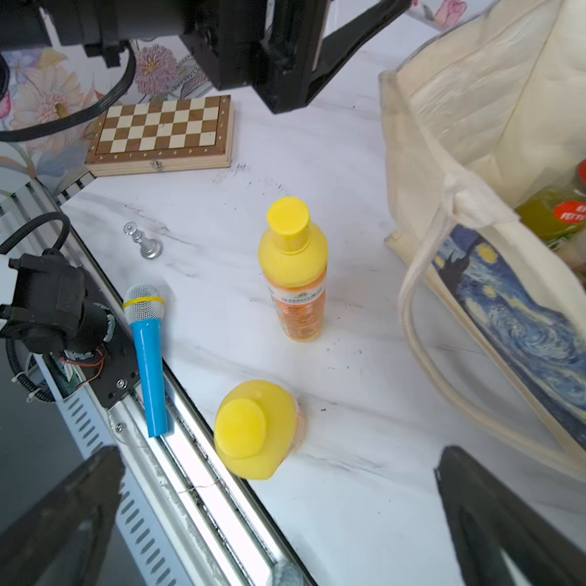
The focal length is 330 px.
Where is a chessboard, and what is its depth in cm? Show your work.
Pixel: (177, 135)
Endpoints: (91, 141), (232, 130)
Apparent size = √((232 - 91)² + (141 - 130)²) = 141 px
True size ≈ 24.5 cm
Distance from the camera = focal length · true size / apparent size = 330 · 24.5 / 141 = 57.3 cm
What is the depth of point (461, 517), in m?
0.086
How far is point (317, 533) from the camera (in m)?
0.346
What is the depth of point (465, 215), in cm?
19.1
